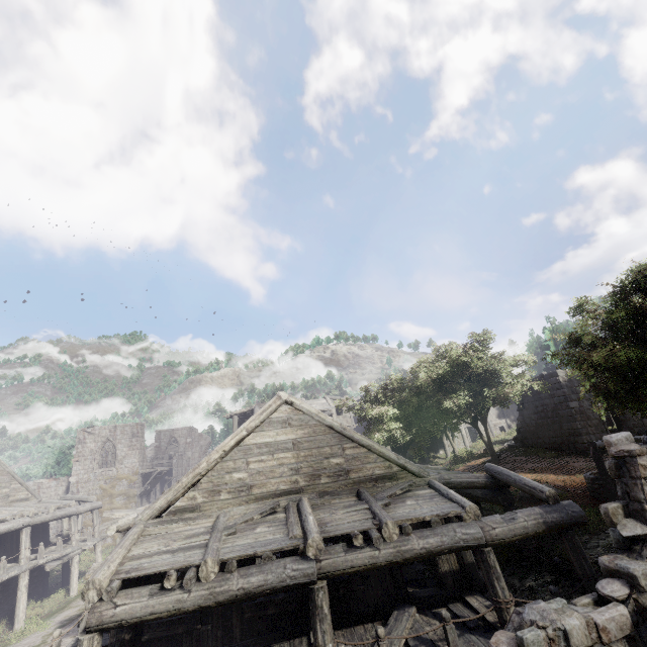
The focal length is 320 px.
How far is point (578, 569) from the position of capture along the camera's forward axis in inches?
312

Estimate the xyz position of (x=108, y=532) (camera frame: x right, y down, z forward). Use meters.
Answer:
(-7.97, 7.75, 12.01)

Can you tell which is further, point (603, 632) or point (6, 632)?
point (6, 632)

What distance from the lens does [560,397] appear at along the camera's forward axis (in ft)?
70.0

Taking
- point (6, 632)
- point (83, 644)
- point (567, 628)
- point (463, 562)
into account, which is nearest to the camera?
point (567, 628)

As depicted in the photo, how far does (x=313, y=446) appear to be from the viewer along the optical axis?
1029cm

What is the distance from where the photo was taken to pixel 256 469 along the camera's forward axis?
9883 millimetres

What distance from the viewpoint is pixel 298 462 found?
1009cm

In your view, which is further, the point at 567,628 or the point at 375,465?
the point at 375,465

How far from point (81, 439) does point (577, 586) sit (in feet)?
134

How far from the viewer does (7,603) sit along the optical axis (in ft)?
60.5

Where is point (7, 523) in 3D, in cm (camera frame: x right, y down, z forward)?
(-1666, 1053, 1706)

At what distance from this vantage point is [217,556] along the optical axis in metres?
7.07

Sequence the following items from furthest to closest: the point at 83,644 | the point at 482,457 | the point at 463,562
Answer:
the point at 482,457
the point at 463,562
the point at 83,644

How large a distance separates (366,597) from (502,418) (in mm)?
35164

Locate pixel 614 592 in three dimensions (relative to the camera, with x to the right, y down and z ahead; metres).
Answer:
(5.39, 5.00, 6.00)

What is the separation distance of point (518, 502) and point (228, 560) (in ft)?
41.4

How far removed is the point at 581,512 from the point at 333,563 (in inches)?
260

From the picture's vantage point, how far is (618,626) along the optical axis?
5.60 meters

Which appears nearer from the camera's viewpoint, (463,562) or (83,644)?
(83,644)

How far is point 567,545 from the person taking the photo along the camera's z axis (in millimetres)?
8133

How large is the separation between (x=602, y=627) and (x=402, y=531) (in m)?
3.64

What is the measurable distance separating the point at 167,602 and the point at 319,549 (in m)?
3.20
